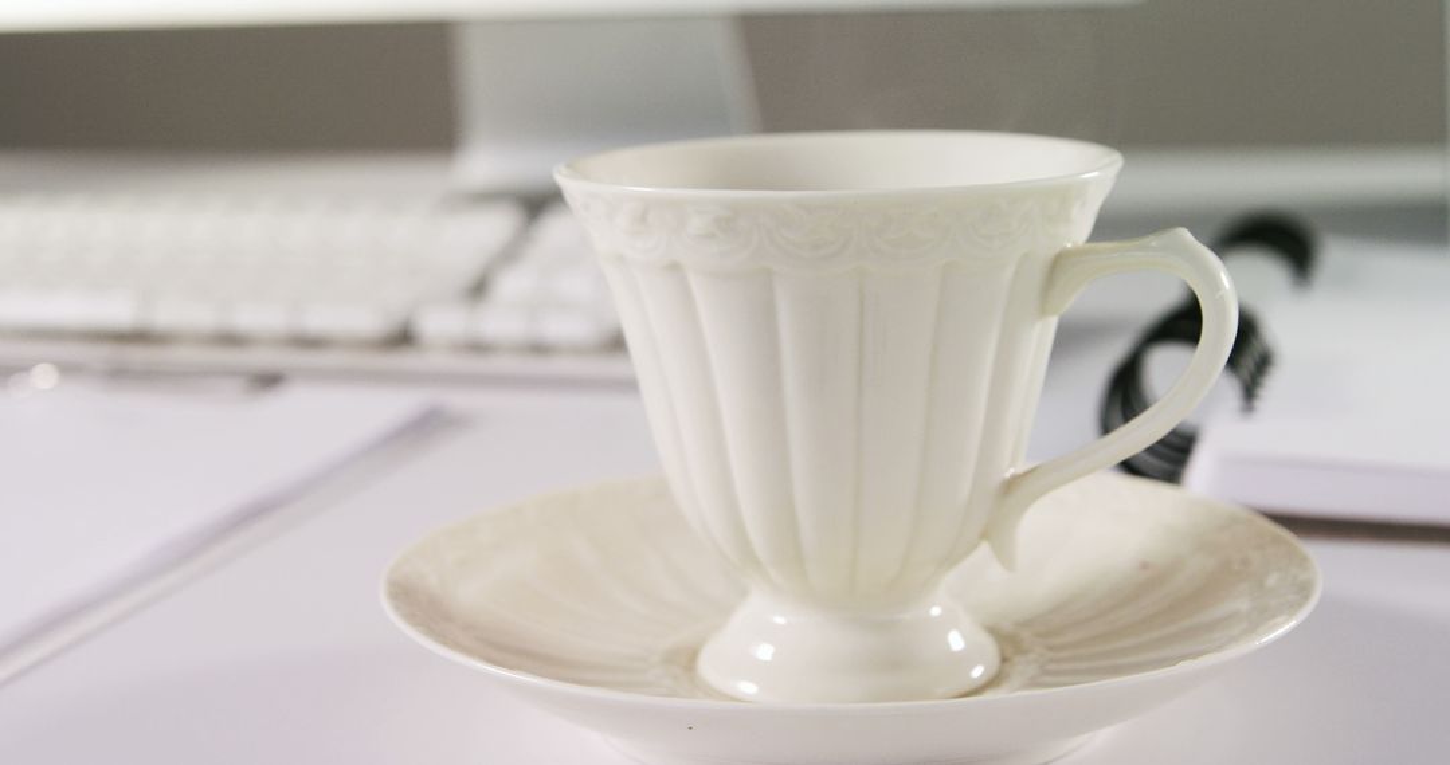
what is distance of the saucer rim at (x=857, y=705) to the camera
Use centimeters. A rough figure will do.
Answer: 34 centimeters.
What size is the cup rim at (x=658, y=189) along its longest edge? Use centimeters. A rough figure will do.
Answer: 9 centimeters or so.
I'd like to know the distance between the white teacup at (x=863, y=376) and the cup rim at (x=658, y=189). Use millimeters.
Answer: About 43 millimeters, straight-line.
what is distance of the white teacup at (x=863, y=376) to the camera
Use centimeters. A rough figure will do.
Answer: 37 centimeters, roughly.
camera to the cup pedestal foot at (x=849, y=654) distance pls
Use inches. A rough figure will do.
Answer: Close to 16 inches.
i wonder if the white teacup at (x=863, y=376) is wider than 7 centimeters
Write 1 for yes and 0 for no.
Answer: 1
